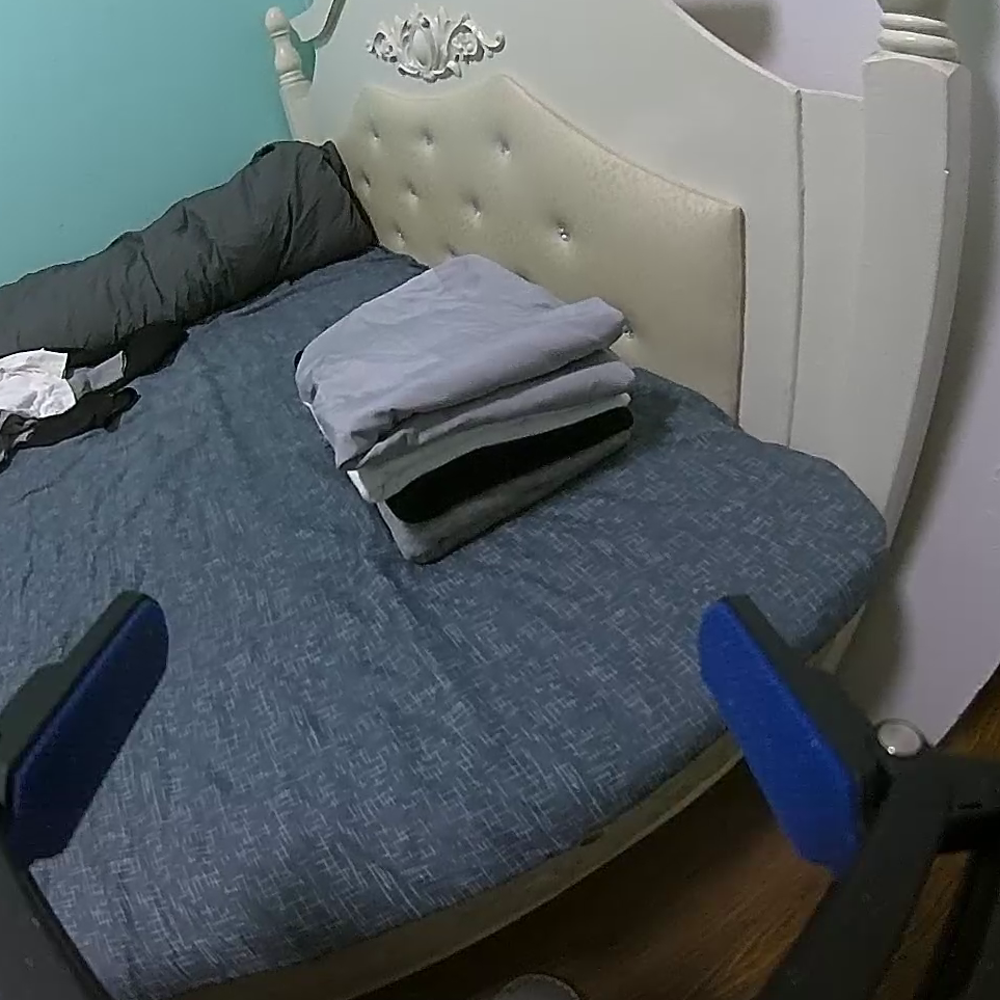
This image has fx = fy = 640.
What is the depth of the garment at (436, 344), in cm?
58.3
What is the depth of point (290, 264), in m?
1.15
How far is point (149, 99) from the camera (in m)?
1.21
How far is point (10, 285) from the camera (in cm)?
117.9
